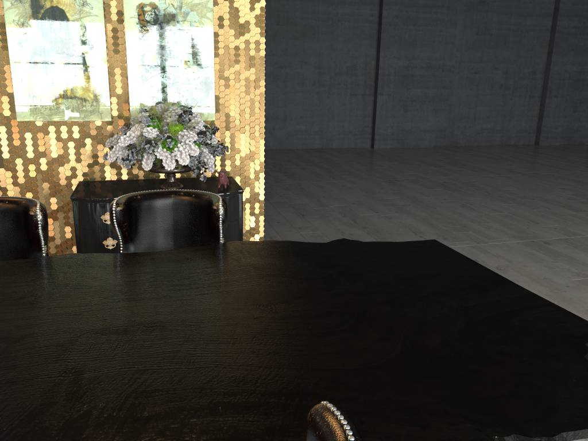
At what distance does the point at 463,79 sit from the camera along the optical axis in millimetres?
12586

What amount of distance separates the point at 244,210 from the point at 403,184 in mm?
4047

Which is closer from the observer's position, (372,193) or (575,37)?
(372,193)

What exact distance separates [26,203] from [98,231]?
169 cm

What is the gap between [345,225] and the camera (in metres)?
5.79

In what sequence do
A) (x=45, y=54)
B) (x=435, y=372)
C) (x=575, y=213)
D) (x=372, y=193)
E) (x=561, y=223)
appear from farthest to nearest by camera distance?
(x=372, y=193) → (x=575, y=213) → (x=561, y=223) → (x=45, y=54) → (x=435, y=372)

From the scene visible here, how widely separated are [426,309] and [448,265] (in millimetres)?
439

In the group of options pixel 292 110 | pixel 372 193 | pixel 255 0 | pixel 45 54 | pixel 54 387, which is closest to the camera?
pixel 54 387

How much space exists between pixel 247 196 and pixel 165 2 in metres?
1.78

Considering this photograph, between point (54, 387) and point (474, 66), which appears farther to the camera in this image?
point (474, 66)

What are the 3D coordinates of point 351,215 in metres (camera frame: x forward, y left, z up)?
(6.21, -0.70, 0.00)

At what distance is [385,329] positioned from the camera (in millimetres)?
1462

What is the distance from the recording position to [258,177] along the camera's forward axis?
475 cm

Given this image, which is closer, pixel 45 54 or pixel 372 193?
pixel 45 54

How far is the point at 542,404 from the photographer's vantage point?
1136 mm

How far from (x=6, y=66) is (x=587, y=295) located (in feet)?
16.0

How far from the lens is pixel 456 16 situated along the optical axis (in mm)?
12108

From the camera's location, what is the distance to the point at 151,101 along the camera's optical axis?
4.29m

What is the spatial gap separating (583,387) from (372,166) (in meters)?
8.69

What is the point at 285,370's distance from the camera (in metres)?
1.25

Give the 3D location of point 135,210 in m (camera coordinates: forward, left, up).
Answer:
(2.25, 0.70, 0.02)

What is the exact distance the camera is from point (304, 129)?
11792 millimetres

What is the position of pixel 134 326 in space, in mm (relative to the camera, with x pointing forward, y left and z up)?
(1447, 453, -316)
